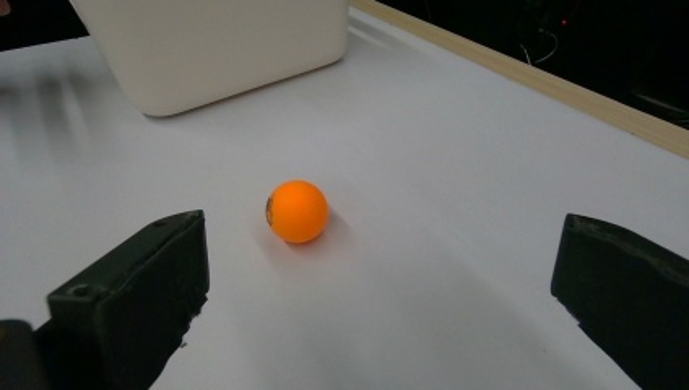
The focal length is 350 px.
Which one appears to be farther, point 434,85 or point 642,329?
point 434,85

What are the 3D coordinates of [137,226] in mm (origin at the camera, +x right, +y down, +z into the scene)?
(-146, 23, 249)

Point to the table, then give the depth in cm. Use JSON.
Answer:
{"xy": [455, 202], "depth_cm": 25.8}

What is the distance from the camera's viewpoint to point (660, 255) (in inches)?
2.53

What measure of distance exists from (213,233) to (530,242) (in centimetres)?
21.2

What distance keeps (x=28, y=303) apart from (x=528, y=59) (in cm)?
162.2

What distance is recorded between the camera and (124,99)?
14.58 inches

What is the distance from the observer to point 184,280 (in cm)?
6.6

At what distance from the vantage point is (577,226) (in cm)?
7.8

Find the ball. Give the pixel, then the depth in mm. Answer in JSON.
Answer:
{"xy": [296, 213], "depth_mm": 211}

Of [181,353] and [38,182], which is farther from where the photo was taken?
[38,182]

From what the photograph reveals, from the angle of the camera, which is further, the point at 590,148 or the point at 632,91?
the point at 632,91

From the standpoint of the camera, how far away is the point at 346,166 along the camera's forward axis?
0.946 ft

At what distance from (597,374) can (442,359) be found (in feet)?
0.248

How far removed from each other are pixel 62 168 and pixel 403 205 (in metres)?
0.284

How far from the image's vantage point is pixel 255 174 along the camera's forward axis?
0.932ft

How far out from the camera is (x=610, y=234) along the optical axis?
71mm

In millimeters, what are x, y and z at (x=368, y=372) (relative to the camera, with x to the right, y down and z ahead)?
(12, 90, 178)

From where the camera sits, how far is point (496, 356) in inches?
7.16
